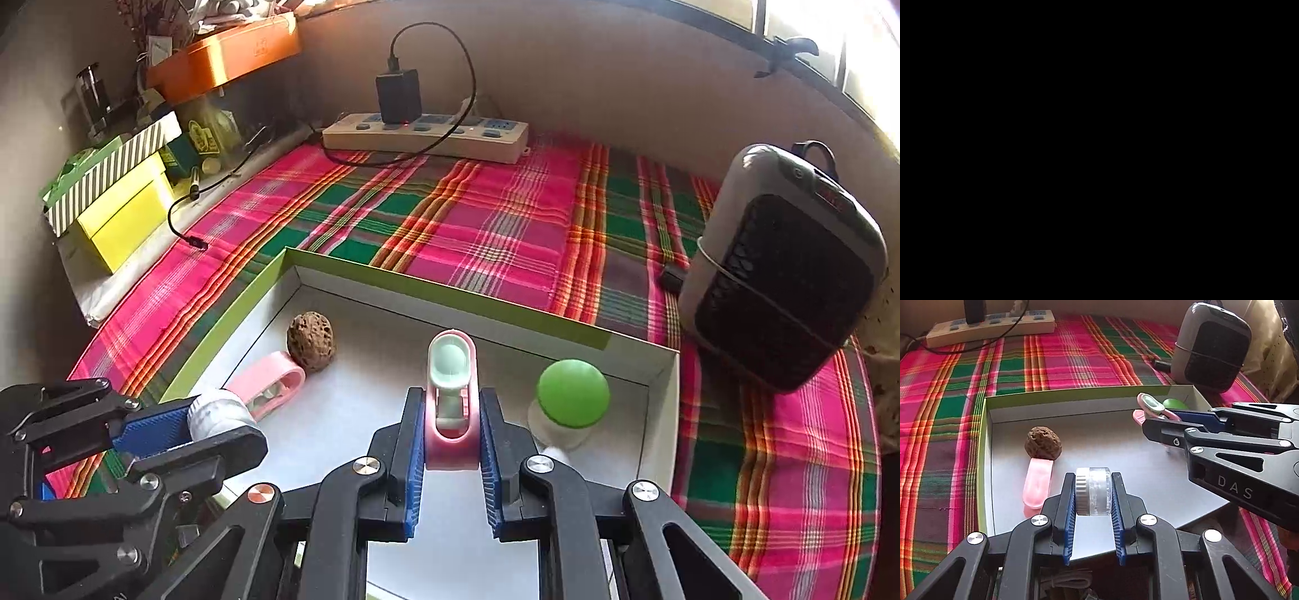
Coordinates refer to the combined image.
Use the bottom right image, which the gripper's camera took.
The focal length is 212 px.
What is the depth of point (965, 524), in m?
0.133
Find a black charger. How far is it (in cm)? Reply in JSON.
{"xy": [974, 306], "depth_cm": 29.8}
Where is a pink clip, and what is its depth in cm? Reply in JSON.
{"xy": [1037, 484], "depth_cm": 14.2}
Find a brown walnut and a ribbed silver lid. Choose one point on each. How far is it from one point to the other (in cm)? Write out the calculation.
Brown walnut: pixel (1043, 443), depth ≈ 16.6 cm
Ribbed silver lid: pixel (1083, 491), depth ≈ 10.3 cm
Gap across the image ≈ 4.0 cm
Depth gap = 16.6 - 10.3 = 6.3 cm
Straight-line distance = √(gap across the image² + depth gap²) = √(4.0² + 6.3²) = 7.5 cm
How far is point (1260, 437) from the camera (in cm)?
12.2
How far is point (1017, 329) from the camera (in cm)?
34.0
